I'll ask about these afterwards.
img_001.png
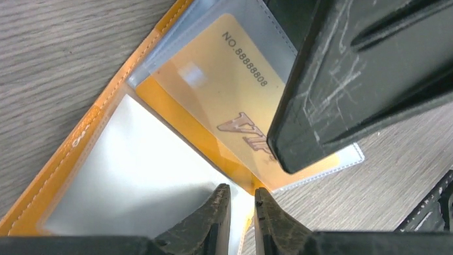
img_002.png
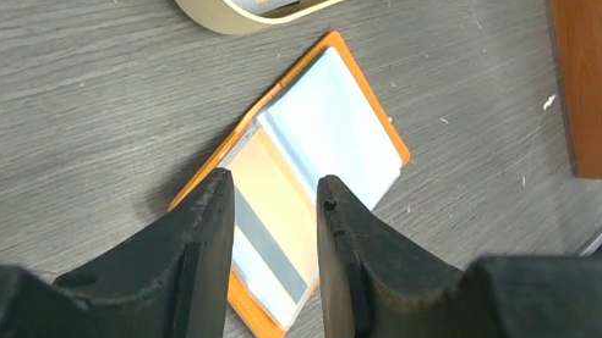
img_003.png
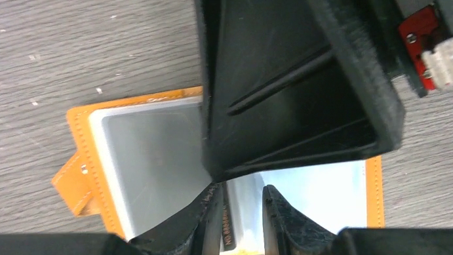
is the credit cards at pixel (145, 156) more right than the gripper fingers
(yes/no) No.
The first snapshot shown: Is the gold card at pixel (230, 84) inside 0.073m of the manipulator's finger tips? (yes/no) Yes.
